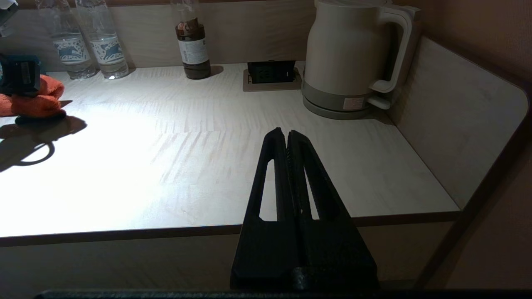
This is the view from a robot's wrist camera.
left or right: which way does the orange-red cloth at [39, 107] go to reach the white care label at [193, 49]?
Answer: right
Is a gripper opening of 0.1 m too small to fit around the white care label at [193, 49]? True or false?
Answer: false
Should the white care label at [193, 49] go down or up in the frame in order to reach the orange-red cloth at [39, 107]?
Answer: down
